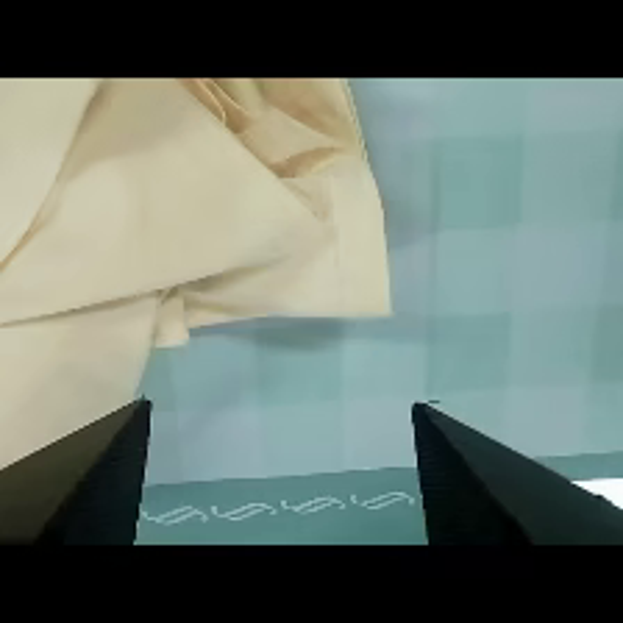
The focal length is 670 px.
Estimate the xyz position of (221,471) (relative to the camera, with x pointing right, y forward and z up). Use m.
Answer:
(-0.034, 0.326, -0.073)

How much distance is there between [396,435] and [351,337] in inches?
2.21

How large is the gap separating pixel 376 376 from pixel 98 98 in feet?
0.556

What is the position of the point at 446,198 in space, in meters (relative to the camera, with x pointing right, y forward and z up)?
(0.067, 0.286, 0.053)

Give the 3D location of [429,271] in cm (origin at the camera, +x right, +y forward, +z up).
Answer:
(6.2, 29.7, 2.3)

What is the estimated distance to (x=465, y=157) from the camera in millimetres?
281

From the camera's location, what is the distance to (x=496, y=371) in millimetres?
315

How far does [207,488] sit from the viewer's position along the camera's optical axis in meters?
0.328

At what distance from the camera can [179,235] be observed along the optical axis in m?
0.278

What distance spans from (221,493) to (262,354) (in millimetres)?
77

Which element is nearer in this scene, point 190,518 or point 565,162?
point 565,162

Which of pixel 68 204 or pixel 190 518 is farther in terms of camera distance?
pixel 190 518

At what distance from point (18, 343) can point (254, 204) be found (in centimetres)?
11.9

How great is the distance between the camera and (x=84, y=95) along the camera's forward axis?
0.828 feet

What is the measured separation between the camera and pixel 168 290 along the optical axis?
0.290 meters

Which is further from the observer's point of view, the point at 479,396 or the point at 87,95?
the point at 479,396

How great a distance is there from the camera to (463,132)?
0.909 ft

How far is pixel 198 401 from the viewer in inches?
12.31

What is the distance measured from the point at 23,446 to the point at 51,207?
115mm

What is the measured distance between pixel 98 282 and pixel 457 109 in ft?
0.541

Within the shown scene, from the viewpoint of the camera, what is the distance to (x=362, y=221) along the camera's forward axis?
0.943 feet
